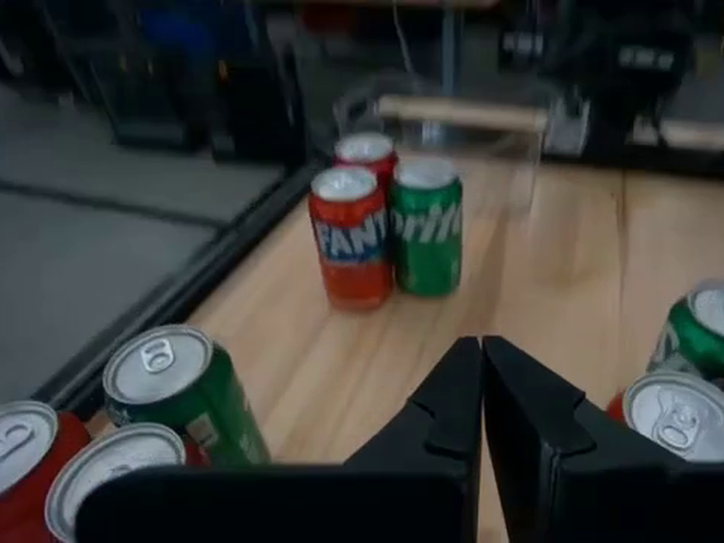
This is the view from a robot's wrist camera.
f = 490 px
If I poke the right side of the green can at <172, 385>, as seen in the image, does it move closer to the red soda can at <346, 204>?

No

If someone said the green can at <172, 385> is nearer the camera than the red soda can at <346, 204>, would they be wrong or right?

Right

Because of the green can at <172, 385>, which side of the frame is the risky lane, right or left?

Left

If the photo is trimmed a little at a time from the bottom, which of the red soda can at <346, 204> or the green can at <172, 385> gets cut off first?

The green can

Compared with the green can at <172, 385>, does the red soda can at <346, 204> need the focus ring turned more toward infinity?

Yes

